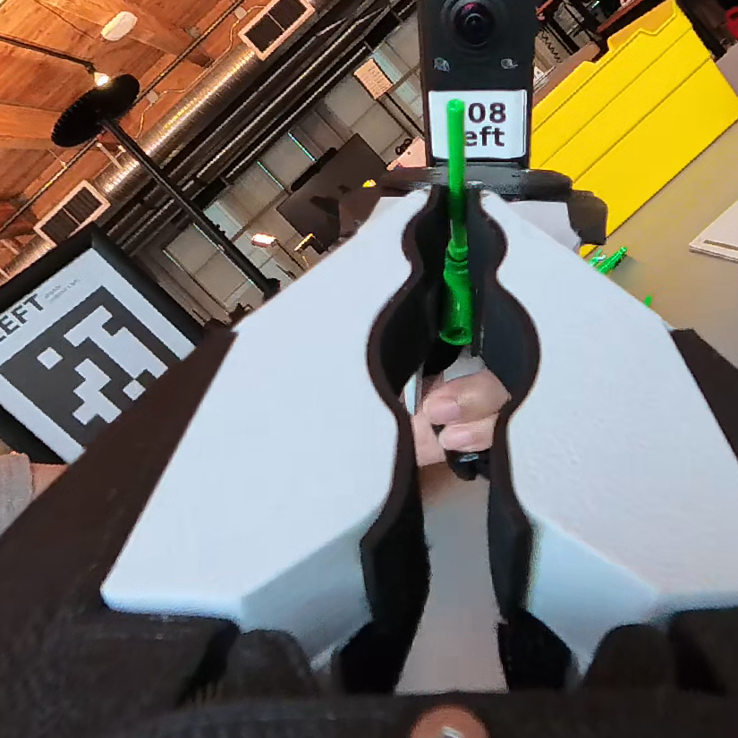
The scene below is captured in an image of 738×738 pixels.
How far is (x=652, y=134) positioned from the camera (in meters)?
0.489

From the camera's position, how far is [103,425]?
0.931m

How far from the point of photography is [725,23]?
335.2 centimetres

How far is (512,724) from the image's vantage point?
56 millimetres

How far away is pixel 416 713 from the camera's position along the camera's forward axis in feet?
0.188

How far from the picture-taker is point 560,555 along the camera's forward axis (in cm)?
7.0

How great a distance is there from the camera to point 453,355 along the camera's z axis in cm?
27.1

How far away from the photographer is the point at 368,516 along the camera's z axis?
7.5 cm

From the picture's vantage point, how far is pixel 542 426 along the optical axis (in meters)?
0.081
